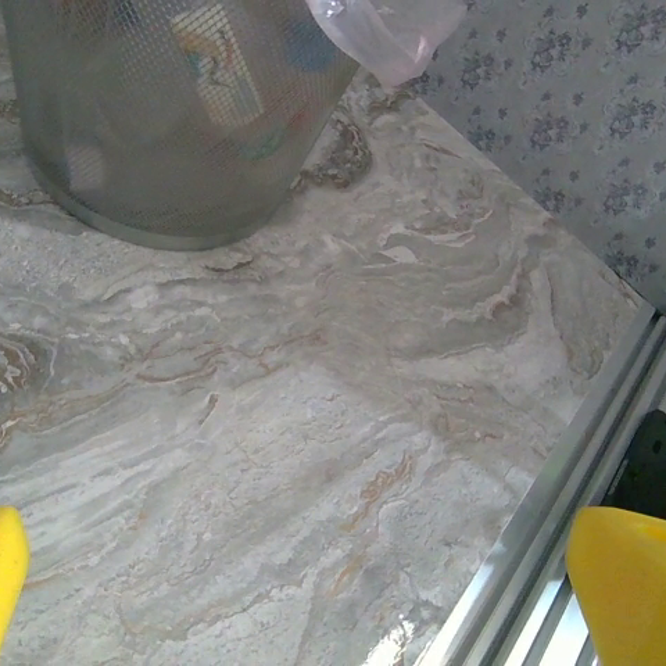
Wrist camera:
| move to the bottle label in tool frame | Left: 4.6 cm, then up: 9.2 cm, then forward: 23.7 cm |
